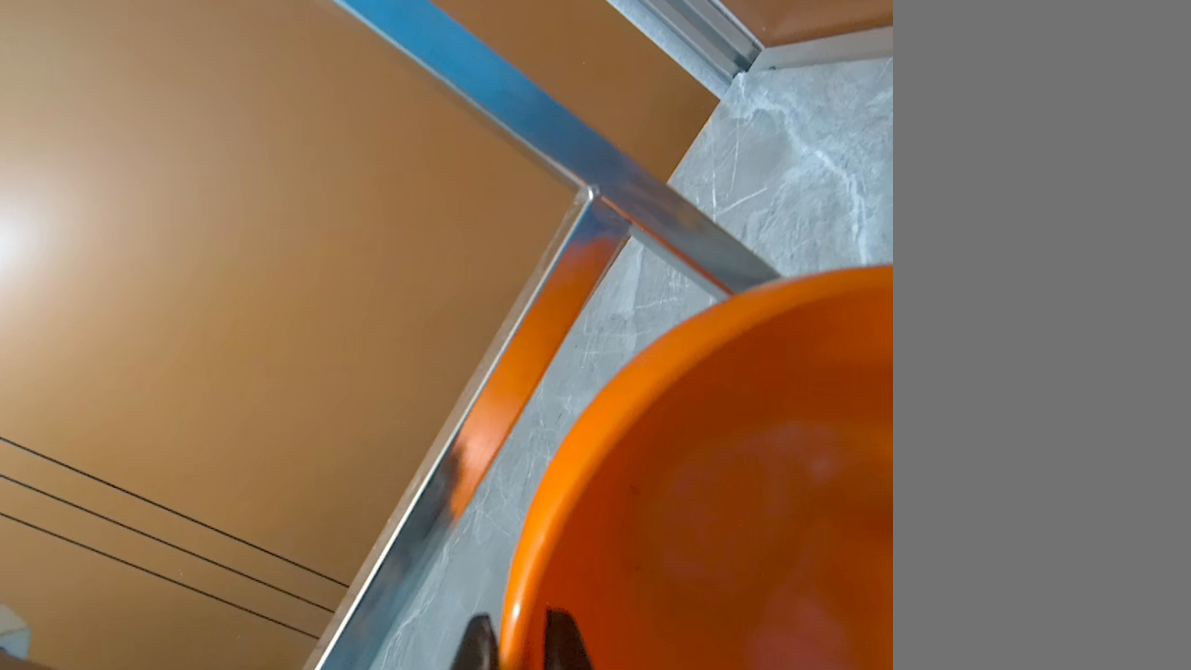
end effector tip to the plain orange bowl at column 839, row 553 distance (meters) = 0.069
